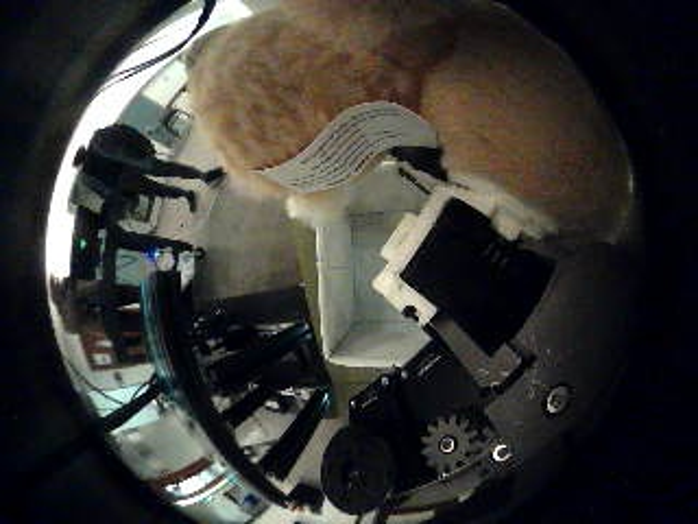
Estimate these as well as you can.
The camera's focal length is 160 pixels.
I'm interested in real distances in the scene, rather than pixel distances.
The estimated distance from the point at <251, 204> to the point at <415, 195> is one hundred twenty-two centimetres.
The point at <254, 332> appears at a camera distance of fifty-three centimetres.
From the camera, the point at <415, 195> is more distant than the point at <371, 365> by nine centimetres.
In terms of distance to the camera, between the point at <313, 398> and the point at <251, 204> the larger belongs to the point at <251, 204>.
Of the point at <227, 295> and the point at <326, 302>, the one in front from the camera's view is the point at <326, 302>.
Taking depth into account, the point at <326, 302> and the point at <371, 365> are nine centimetres apart.
